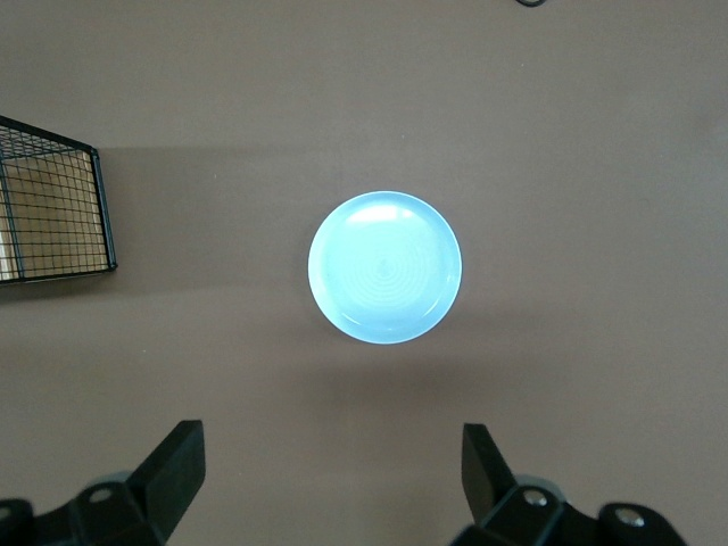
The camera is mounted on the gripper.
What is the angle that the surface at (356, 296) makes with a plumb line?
87 degrees
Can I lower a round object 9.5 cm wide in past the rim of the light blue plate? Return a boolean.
true
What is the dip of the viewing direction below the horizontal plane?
84 degrees
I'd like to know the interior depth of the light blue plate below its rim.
1.3 cm
